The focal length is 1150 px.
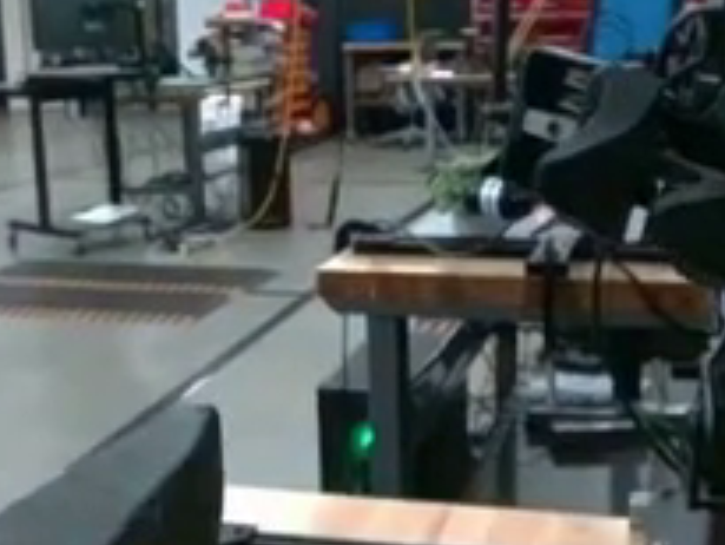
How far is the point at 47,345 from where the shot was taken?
4.39 m

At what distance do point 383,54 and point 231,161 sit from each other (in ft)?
3.42

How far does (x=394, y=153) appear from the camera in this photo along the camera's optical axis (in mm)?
5994

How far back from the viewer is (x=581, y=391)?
8.649 ft

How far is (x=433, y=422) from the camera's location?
219.3cm

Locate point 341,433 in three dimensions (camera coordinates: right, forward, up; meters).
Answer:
(-0.037, 2.154, -0.301)

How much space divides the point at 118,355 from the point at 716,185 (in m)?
3.96

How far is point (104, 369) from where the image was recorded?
4.06 meters

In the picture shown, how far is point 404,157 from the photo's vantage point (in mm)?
5986

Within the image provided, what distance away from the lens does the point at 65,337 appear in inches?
174.36

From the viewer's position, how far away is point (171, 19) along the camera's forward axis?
5.82 m

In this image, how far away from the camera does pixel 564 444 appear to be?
2519 mm

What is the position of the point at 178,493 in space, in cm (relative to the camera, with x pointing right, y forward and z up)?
(-1.4, 8.9, -1.7)

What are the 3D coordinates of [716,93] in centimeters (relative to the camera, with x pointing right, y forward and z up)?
(13.0, 41.4, 6.5)
